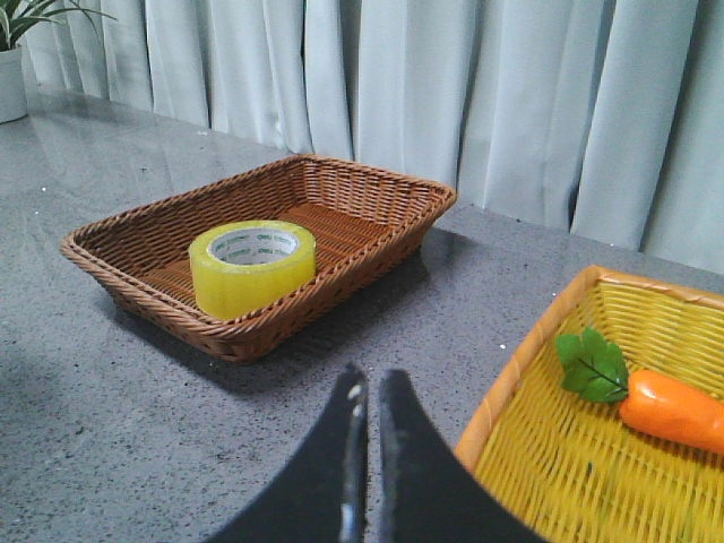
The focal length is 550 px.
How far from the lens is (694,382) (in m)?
0.413

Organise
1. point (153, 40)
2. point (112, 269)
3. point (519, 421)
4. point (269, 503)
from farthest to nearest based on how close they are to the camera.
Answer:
point (153, 40) > point (112, 269) > point (519, 421) > point (269, 503)

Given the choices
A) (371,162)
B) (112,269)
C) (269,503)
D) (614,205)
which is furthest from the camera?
(371,162)

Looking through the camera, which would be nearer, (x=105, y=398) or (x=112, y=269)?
(x=105, y=398)

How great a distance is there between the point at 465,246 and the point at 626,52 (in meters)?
0.251

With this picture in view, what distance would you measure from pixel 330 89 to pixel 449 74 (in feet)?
0.638

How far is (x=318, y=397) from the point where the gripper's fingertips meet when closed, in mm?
306

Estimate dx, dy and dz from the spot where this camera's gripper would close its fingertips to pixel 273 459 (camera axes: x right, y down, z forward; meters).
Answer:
(-0.061, 0.098, 0.245)

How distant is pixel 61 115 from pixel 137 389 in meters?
0.922

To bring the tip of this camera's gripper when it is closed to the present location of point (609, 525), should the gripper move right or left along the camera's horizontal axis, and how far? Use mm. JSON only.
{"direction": "right", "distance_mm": 135}

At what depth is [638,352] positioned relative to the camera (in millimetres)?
435

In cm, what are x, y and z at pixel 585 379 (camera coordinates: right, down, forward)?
(14.8, 8.1, 37.8)

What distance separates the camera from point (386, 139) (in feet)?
2.607

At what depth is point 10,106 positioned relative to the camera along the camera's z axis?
1074 millimetres

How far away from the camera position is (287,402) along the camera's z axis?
409mm

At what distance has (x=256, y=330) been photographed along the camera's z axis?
1.273 ft

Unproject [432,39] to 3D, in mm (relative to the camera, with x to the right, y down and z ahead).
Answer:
(82, -274, 690)

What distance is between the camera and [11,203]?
739 mm

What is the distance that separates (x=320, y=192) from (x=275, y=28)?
29.5 centimetres

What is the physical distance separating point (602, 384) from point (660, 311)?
95mm

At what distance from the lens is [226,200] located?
0.624 metres

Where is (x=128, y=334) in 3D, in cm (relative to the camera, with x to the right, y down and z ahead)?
(-20.5, 6.4, 48.1)

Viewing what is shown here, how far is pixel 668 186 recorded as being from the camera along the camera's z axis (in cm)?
59.9

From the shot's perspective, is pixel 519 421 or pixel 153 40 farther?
pixel 153 40

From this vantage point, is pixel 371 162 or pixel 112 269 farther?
pixel 371 162

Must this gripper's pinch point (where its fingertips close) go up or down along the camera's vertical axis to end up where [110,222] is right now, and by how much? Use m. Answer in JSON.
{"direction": "up", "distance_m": 0.067}

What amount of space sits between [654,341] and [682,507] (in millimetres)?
139
